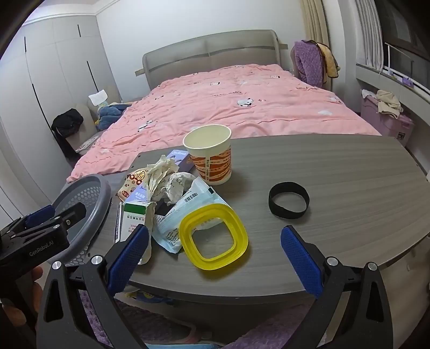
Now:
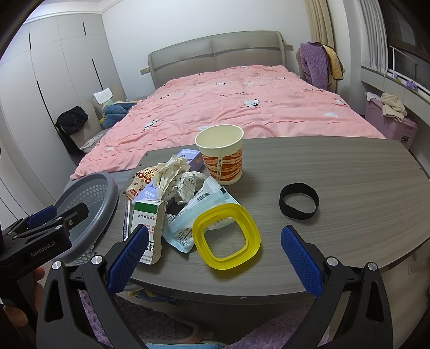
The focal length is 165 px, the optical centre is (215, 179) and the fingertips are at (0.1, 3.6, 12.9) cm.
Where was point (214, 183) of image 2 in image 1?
[202, 183]
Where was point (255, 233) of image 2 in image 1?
[243, 234]
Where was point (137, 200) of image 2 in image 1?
[127, 201]
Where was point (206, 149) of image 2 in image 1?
[194, 150]
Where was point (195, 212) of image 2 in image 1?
[182, 213]
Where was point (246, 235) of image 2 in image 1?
[234, 235]
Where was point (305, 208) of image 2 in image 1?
[295, 207]
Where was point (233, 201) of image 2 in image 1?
[221, 201]
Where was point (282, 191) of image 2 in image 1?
[271, 191]
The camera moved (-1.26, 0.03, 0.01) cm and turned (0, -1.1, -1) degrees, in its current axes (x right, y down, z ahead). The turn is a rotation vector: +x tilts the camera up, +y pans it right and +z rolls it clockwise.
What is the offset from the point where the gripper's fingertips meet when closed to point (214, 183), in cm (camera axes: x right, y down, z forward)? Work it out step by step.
In image 1: (202, 183)
Lens distortion: small
Corrected for the turn = (202, 183) rotated by (0, 1.1, 1) degrees = (205, 183)
Shift in x = 205 - 214 = -9 px, too small to triangulate
Estimated depth ≈ 23.6 cm
Right of the camera = (x - centre x) * depth / focal length = (214 - 215) * 23.6 / 165 = -0.1 cm
Down from the camera = (y - centre y) * depth / focal length = (183 - 179) * 23.6 / 165 = 0.6 cm
From the fingertips = (right, down, depth) - fingertips = (-0.1, 0.6, 23.6) - (0.1, 3.6, 12.9) = (-0.2, -3.0, 10.7) cm
If I closed now, would that point be between the fingertips? no
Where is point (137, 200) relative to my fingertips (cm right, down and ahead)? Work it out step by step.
In image 1: (127, 201)
Lens distortion: too large to triangulate
Estimated depth ≈ 24.2 cm
Right of the camera ≈ -12.4 cm
Down from the camera ≈ 3.3 cm
From the fingertips = (right, down, depth) - fingertips = (-12.4, 3.3, 24.2) - (0.1, 3.6, 12.9) = (-12.5, -0.3, 11.3) cm
If I closed now, would that point be between the fingertips? no
